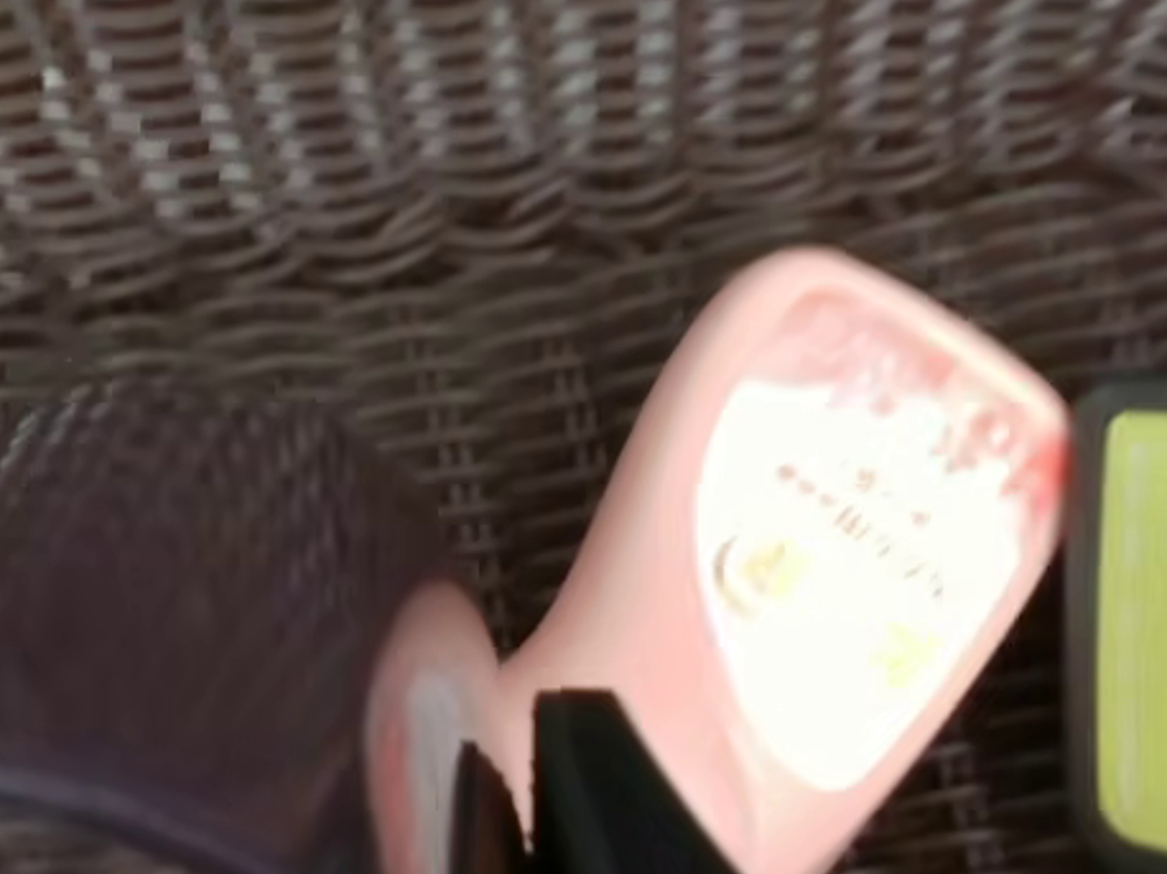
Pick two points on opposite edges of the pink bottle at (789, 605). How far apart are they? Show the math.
Physical size: about 4.8 cm
Endpoints: (615, 472), (941, 722)
Apparent size = sqrt((941 - 615)^2 + (722 - 472)^2) = 411 px
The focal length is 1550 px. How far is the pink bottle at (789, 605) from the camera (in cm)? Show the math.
Depth = focal length * physical size / apparent size = 1550 * 4.8 / 411 = 18.1 cm
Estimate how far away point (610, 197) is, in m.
0.257
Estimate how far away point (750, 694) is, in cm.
18.4
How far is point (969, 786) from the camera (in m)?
0.230
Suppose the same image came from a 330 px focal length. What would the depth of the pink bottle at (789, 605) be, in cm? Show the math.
Depth = focal length * physical size / apparent size = 330 * 4.8 / 411 = 3.9 cm
